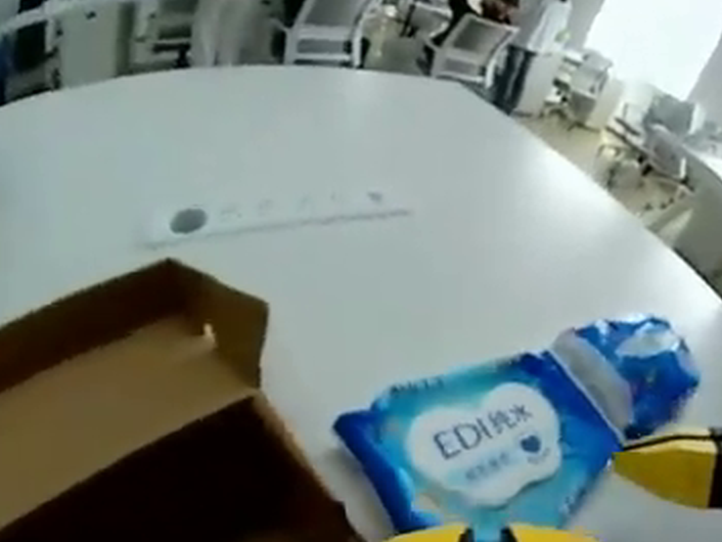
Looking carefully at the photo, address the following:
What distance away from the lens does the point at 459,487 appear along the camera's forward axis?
0.216m

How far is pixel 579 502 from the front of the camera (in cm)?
24.2

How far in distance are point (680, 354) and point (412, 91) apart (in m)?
0.785

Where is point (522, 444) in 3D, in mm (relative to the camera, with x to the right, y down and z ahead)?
(98, 109, 241)

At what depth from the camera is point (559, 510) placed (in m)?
0.212

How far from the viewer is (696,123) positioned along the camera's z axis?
295.8cm

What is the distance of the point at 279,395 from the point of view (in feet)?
0.936

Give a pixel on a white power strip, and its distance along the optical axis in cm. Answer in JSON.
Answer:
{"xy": [273, 217], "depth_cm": 44.0}

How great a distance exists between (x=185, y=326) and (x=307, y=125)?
17.54 inches

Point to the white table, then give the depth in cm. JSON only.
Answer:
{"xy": [334, 133], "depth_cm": 62.8}

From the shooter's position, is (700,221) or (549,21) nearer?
(700,221)

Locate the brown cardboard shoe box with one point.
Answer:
[91, 522]

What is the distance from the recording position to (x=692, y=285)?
51.4 cm

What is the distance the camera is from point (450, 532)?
3.76 inches

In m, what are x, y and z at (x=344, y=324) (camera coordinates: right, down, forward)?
(-0.013, 0.041, 0.345)

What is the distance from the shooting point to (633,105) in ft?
12.059

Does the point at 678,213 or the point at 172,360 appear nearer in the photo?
the point at 172,360

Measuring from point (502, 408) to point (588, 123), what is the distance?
14.707 feet

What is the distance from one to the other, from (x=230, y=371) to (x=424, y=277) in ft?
0.794

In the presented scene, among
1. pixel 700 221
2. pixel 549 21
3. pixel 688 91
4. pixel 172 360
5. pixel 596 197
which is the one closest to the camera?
pixel 172 360
